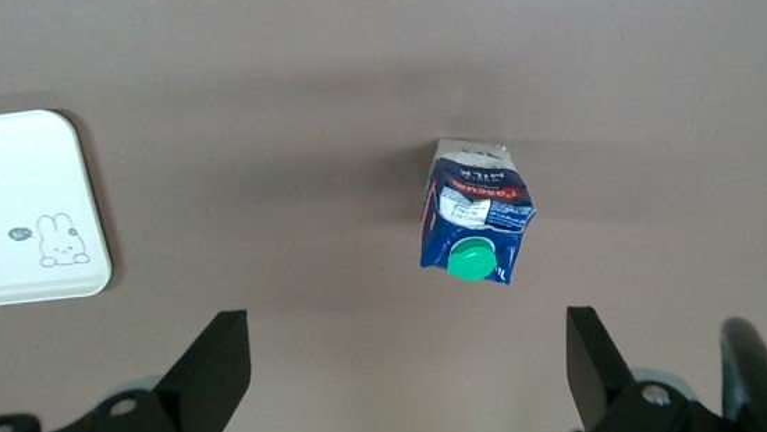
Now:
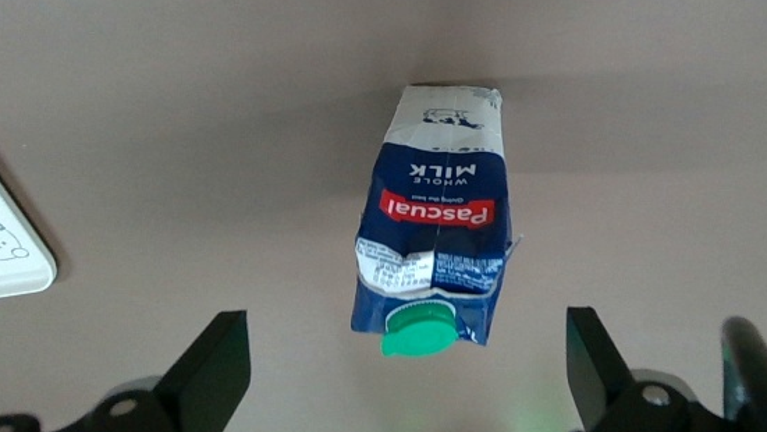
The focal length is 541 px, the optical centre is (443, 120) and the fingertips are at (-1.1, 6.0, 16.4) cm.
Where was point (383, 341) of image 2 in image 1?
[450, 263]
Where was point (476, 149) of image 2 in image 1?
[501, 167]
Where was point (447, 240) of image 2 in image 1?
[495, 199]
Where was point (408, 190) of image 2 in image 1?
[462, 179]
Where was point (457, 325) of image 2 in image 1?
[495, 257]
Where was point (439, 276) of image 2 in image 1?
[490, 218]
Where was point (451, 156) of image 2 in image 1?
[485, 169]
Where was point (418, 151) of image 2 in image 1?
[462, 165]
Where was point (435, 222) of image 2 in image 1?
[483, 195]
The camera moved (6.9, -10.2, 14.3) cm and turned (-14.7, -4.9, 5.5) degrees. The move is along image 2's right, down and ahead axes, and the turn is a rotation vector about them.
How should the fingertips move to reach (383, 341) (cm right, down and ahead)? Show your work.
Same point in image 1: (450, 263)
Lens distortion: small
With the camera's turn undone = (450, 263) rotated by (14.7, 4.9, -5.5) degrees = (502, 118)
Parallax in y = 118 - 341 = -223 px
Pixels from centre = 118 - 120 = -2 px
Depth = (focal length · move down - pixels from centre · move ahead) / parallax = (541 · (-10.2) - (-2) · 14.3) / (-223) = (-5518.2 - (-28.6)) / (-223) = -5489.6 / (-223) = 24.6 cm
Right of the camera = (x - centre x) · depth / focal length = (383 - 443) · 24.6 / 541 = -2.7 cm
Down from the camera = (y - centre y) · depth / focal length = (341 - 120) · 24.6 / 541 = 10.0 cm
Offset = (right, down, depth) - fingertips = (-2.7, 10.0, 24.6) - (-1.1, 6.0, 16.4) = (-1.6, 4.0, 8.2) cm
Between the fingers? no
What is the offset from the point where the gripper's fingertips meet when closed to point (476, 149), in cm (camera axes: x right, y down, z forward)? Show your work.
Same point in image 1: (501, 167)
Lens distortion: small
With the camera's turn undone = (501, 167) rotated by (14.7, 4.9, -5.5) degrees = (547, 19)
Parallax in y = 19 - 149 = -130 px
Pixels from centre = 19 - 120 = -101 px
Depth = (focal length · move down - pixels from centre · move ahead) / parallax = (541 · (-10.2) - (-101) · 14.3) / (-130) = (-5518.2 - (-1444.3)) / (-130) = -4073.9 / (-130) = 31.3 cm
Right of the camera = (x - centre x) · depth / focal length = (476 - 443) · 31.3 / 541 = 1.9 cm
Down from the camera = (y - centre y) · depth / focal length = (149 - 120) · 31.3 / 541 = 1.7 cm
Offset = (right, down, depth) - fingertips = (1.9, 1.7, 31.3) - (-1.1, 6.0, 16.4) = (3.0, -4.3, 14.9) cm
Between the fingers? no
